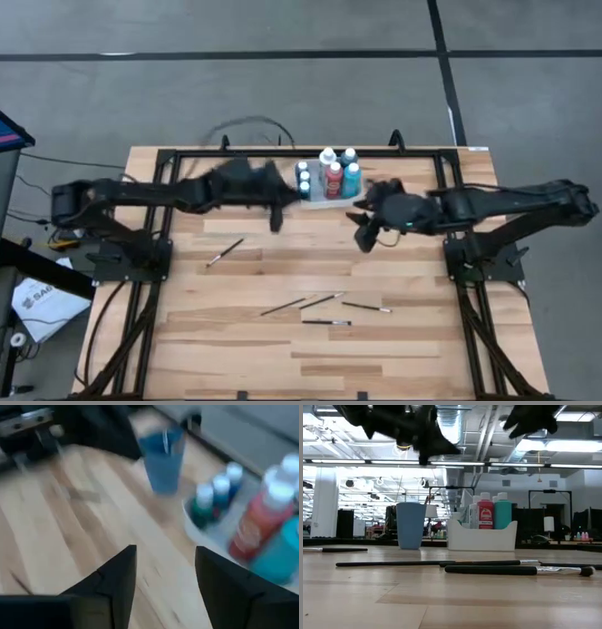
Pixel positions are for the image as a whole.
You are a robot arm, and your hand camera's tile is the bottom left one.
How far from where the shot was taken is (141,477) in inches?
19.89

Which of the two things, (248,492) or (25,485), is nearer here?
(248,492)

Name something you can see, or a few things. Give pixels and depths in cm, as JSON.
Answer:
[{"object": "cup", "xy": [161, 460], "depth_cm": 36.4}, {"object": "red bottle", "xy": [259, 524], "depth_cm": 26.5}]

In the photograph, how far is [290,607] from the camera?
0.148 ft

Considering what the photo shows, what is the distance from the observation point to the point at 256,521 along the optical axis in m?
0.267

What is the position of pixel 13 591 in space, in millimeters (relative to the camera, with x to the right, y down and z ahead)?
(-248, 136, 374)

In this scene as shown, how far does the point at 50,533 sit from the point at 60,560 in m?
0.074

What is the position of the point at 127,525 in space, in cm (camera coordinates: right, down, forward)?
(-4.5, 1.8, 43.1)

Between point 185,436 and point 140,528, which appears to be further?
point 185,436

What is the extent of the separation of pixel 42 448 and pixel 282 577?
0.610 m

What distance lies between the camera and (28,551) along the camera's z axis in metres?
0.417

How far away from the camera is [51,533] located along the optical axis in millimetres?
437

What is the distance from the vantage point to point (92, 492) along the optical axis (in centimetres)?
49.0

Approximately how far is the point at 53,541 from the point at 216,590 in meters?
0.413

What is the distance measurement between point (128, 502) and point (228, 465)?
25.1cm

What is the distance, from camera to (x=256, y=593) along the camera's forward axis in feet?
0.198

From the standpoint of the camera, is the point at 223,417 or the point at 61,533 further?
the point at 223,417

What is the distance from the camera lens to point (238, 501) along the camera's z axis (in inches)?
16.64
